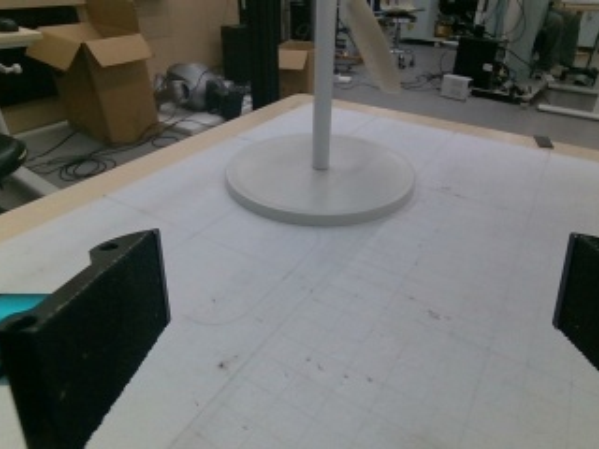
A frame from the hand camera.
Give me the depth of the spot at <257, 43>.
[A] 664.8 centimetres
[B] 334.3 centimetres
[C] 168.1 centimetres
C
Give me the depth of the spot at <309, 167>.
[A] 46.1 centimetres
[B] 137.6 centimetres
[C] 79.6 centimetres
A
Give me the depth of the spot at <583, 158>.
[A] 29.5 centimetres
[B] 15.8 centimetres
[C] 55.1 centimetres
C
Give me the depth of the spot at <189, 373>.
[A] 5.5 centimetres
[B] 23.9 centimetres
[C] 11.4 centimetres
B
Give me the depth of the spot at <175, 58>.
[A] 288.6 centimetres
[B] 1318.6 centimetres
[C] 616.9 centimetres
A
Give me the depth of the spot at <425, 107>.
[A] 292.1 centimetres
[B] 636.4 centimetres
A
